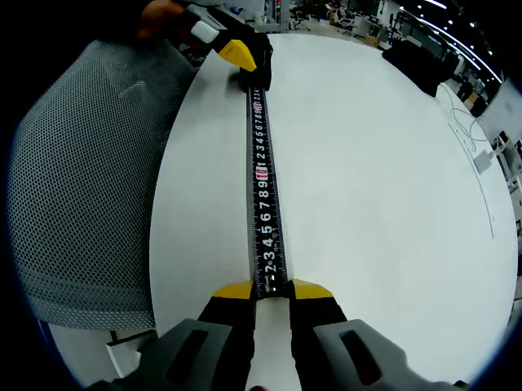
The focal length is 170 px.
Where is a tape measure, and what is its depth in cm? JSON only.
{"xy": [267, 244], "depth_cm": 12.8}
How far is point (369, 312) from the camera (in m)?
0.112
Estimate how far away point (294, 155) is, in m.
0.172
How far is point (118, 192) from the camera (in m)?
0.133
